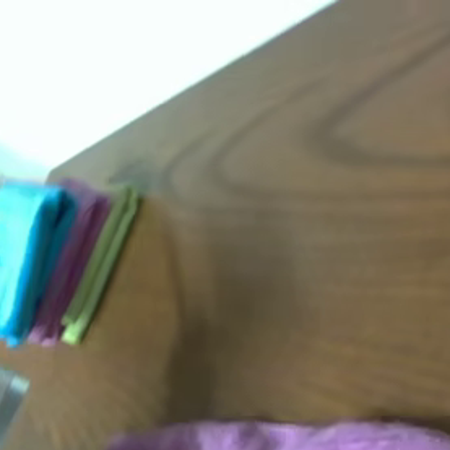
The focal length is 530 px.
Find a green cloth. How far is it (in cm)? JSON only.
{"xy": [82, 309], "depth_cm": 48.2}
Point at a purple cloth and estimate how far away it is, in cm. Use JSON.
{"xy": [91, 202], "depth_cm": 47.9}
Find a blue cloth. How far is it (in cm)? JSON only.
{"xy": [31, 212], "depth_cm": 46.7}
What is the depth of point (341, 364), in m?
0.223
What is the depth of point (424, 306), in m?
0.200
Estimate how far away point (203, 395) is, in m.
0.298
